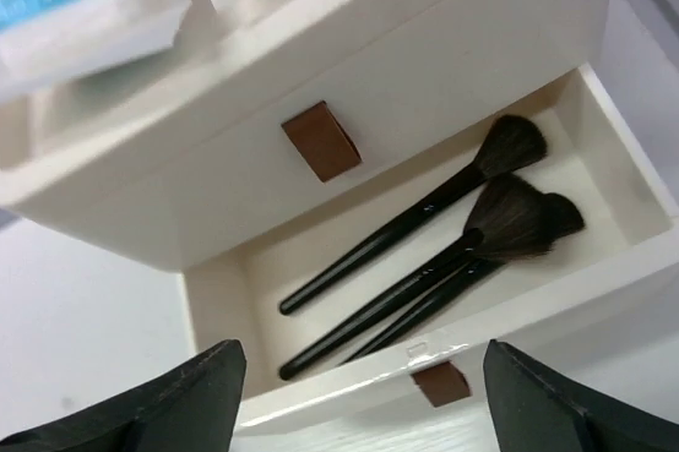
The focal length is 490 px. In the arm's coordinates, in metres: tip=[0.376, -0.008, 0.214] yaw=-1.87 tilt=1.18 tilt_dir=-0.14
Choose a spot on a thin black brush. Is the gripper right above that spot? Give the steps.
Thin black brush: at (565, 219)
Where the gripper would land: (428, 375)
Offset right in the picture: about 0.069 m
Offset up in the picture: about 0.082 m
Picture right, in the arm's axes = (cos(yaw), sin(yaw)) = (cos(-1.87), sin(-1.87)) = (-0.295, -0.956)
Picture up, in the arm's axes = (-sin(yaw), cos(yaw)) = (0.956, -0.295)
Move = offset right * picture right + offset up * picture up = 0.069 * (-0.295, -0.956) + 0.082 * (0.956, -0.295) = (0.058, -0.090) m
Goal = tip + move = (0.376, -0.008) + (0.058, -0.090) = (0.434, -0.098) m
Length of the move = sqrt(0.058^2 + (-0.090)^2) = 0.107 m
Lined up (within 0.02 m)? 0.107 >= 0.02, so no
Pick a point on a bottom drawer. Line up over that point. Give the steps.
Bottom drawer: at (304, 246)
Where the gripper would land: (428, 375)
Offset right in the picture: about -0.093 m
Offset up in the picture: about 0.094 m
Picture right, in the arm's axes = (cos(yaw), sin(yaw)) = (cos(-1.87), sin(-1.87)) = (-0.295, -0.956)
Picture up, in the arm's axes = (-sin(yaw), cos(yaw)) = (0.956, -0.295)
Move = offset right * picture right + offset up * picture up = -0.093 * (-0.295, -0.956) + 0.094 * (0.956, -0.295) = (0.117, 0.061) m
Goal = tip + move = (0.376, -0.008) + (0.117, 0.061) = (0.493, 0.053) m
Length of the move = sqrt(0.117^2 + 0.061^2) = 0.132 m
Lined up already (within 0.02 m)? 0.132 >= 0.02, so no
